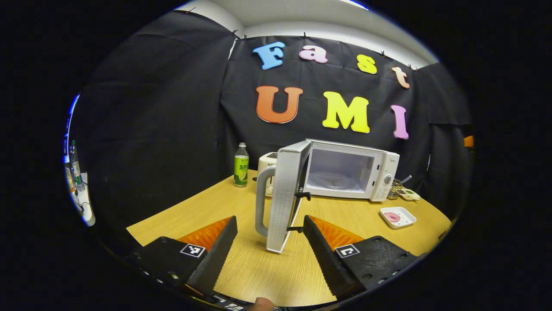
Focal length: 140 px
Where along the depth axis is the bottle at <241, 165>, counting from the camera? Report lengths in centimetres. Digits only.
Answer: 51.3
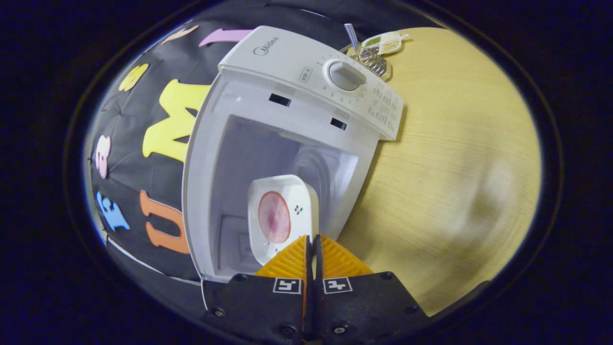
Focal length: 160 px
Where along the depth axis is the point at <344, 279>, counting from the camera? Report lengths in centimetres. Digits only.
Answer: 6.4
